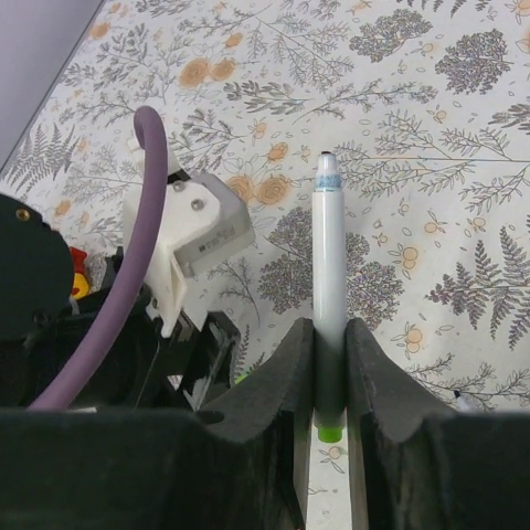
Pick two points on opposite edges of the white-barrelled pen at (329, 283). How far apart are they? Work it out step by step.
Actual size ≈ 7.9 cm
Opposite edges: (329, 152), (329, 442)
Apparent size = 442 − 152 = 290 px
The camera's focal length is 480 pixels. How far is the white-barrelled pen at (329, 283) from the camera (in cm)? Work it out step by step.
Depth = focal length × actual size ÷ apparent size = 480 × 7.9 ÷ 290 = 13.1 cm
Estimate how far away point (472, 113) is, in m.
0.363
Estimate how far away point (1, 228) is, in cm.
16.2
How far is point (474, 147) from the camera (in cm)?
35.3
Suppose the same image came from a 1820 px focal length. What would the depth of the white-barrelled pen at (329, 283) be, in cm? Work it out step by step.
Depth = focal length × actual size ÷ apparent size = 1820 × 7.9 ÷ 290 = 49.6 cm
